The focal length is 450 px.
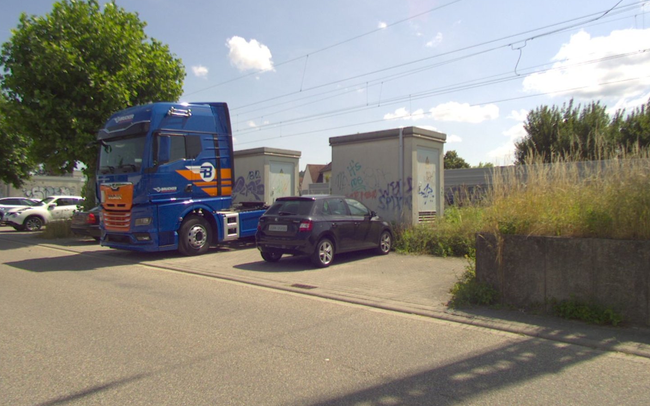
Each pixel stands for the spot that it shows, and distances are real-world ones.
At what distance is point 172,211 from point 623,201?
28.8ft

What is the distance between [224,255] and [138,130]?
3516 mm

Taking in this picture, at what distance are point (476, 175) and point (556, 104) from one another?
6654 mm

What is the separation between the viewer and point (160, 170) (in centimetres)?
1028

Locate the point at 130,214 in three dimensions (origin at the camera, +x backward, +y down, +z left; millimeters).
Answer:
(-10185, 259, 4453)

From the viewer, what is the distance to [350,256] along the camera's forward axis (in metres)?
10.6

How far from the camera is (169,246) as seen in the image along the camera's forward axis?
34.4 ft

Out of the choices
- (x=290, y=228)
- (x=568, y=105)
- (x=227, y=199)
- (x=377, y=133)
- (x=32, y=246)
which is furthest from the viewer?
(x=568, y=105)

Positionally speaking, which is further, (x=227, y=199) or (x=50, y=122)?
(x=50, y=122)

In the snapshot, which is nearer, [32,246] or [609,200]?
[609,200]

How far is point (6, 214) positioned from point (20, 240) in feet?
18.3

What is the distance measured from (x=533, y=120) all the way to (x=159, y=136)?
27107 millimetres

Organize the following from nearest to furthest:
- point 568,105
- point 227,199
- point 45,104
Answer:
point 227,199
point 45,104
point 568,105

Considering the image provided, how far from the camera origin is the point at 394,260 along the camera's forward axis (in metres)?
9.86

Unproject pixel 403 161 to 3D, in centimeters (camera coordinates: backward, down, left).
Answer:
(-1238, -113, -216)

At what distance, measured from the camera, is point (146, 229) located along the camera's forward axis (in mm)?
10047

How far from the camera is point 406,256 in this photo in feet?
34.2

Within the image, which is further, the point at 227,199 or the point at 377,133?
the point at 377,133

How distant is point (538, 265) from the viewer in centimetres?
539

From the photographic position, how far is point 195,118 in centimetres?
1112

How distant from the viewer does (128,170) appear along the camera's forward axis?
1028 cm

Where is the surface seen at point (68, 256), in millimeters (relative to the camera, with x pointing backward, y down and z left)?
(-11276, 1320, 6507)

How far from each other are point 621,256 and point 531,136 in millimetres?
29052
